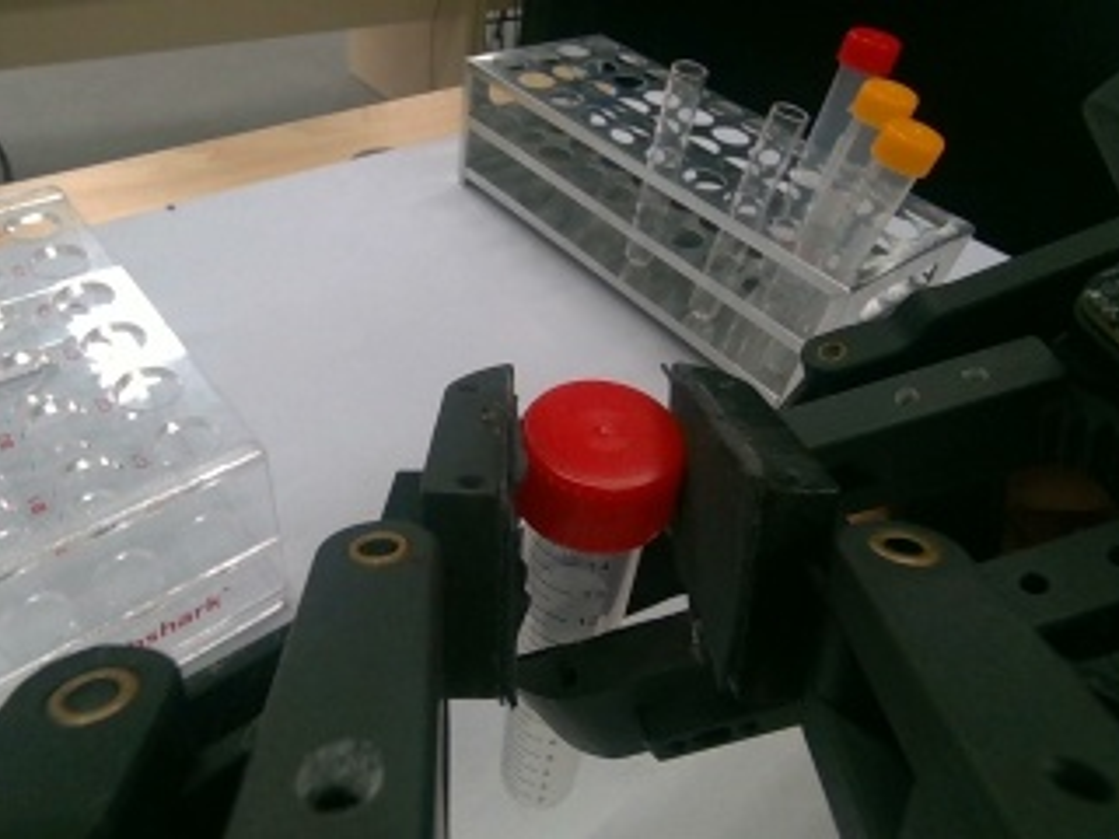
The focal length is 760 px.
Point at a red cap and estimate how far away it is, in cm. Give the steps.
Location: (603, 442)
Opposite edges: (531, 463), (681, 471)
Apparent size = √((681 − 531)² + (471 − 463)²) = 150 px
Real size ≈ 1.9 cm
Distance from the camera = focal length × real size / apparent size = 760 × 1.9 / 150 = 9.6 cm
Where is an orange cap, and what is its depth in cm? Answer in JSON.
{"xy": [907, 148], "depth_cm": 25.4}
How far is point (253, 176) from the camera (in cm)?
46.9
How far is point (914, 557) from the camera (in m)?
0.069
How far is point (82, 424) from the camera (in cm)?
19.6
